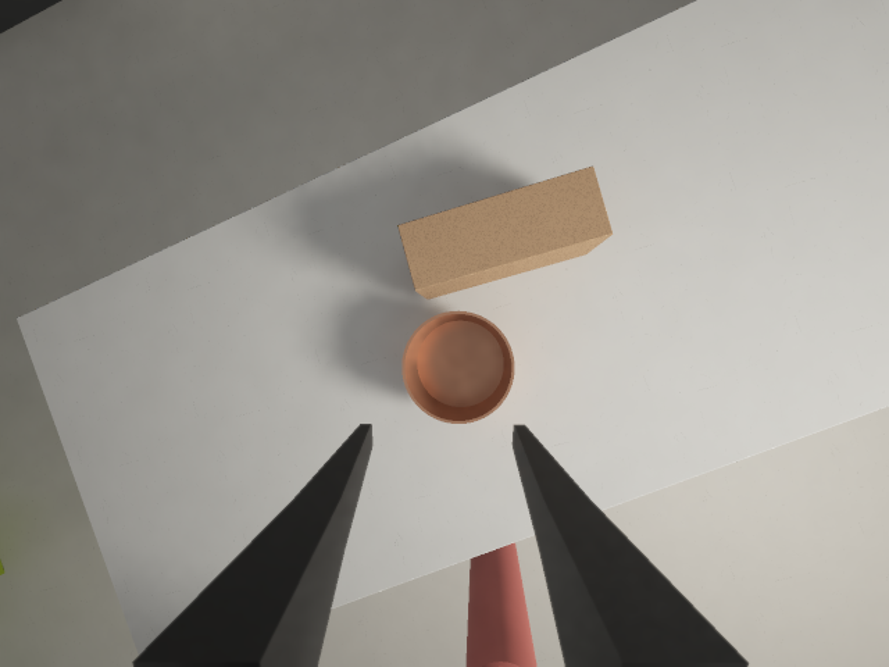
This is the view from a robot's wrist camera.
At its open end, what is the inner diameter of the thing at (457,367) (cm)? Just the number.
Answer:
11
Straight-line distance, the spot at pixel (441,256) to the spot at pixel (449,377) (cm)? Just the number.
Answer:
16
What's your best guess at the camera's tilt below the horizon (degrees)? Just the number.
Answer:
85
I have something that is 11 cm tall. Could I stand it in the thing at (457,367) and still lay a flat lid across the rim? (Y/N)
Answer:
N.
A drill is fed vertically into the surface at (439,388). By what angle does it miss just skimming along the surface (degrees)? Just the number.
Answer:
90
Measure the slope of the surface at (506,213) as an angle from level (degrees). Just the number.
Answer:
0
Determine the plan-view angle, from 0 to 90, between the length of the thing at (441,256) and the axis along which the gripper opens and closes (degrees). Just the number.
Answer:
16
